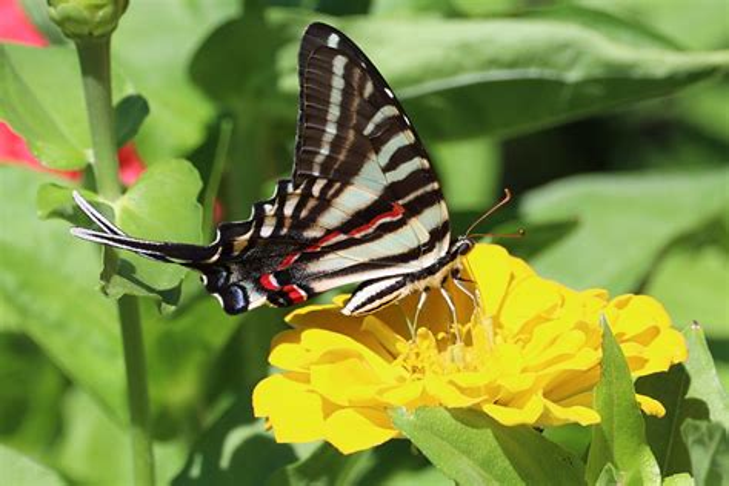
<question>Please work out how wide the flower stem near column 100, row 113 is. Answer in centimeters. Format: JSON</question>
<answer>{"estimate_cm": 0.4}</answer>
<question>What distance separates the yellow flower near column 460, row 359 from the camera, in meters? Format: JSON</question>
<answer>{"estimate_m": 0.327}</answer>
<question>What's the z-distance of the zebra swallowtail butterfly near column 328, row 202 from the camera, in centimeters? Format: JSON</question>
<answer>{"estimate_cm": 33.2}</answer>
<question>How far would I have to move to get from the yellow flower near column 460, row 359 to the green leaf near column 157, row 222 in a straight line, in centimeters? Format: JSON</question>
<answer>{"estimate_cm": 5.0}</answer>
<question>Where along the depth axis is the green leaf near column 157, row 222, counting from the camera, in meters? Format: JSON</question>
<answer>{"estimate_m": 0.321}</answer>
